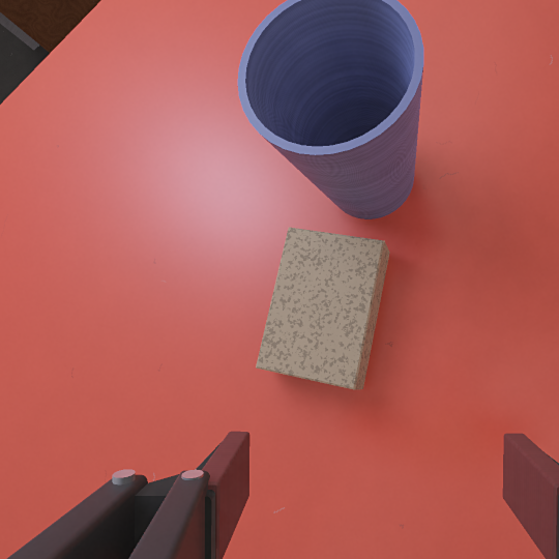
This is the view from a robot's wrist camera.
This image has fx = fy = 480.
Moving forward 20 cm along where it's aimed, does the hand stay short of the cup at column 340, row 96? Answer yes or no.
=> no
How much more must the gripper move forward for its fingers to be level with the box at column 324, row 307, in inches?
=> 3.3 in or so.
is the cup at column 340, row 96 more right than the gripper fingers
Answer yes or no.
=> no
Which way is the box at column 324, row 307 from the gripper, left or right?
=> Left!
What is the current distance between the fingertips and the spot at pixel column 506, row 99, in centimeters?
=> My estimate: 19.8 cm.
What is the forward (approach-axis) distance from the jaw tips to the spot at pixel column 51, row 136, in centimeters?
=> About 17.0 cm along the axis.
